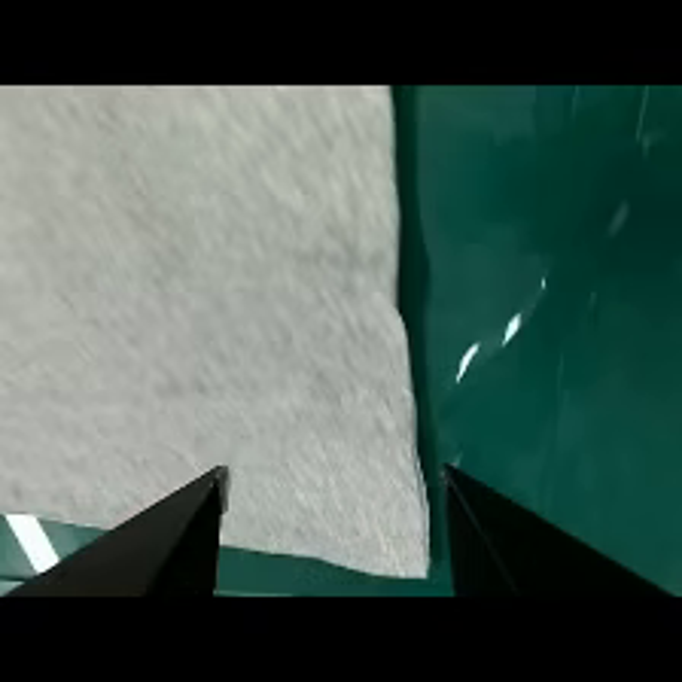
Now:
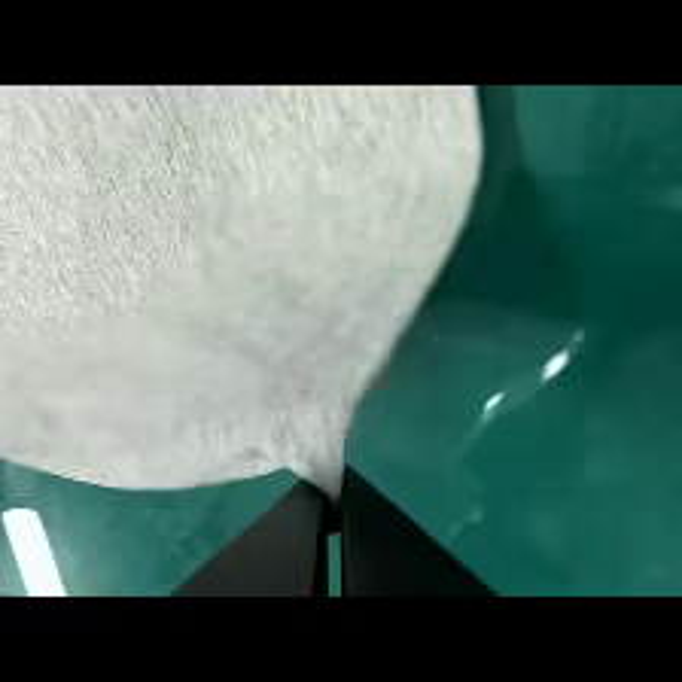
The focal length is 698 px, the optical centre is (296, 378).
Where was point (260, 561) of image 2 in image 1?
on the gripper
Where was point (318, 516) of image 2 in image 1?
on the gripper
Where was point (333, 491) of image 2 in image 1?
on the gripper
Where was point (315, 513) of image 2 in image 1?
on the gripper
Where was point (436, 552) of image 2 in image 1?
on the gripper
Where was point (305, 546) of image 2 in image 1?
on the gripper
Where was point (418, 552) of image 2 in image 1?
on the gripper
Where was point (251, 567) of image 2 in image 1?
on the gripper
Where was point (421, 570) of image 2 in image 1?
on the gripper
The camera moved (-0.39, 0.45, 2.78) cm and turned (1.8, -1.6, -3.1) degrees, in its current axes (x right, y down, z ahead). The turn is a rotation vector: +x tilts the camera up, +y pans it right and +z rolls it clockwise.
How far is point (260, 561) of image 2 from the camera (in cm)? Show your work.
Match in image 1: it moves with the camera, so can't triangulate
Depth ≈ 11.6 cm
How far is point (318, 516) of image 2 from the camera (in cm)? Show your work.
Match in image 1: it moves with the camera, so can't triangulate
Depth ≈ 13.7 cm
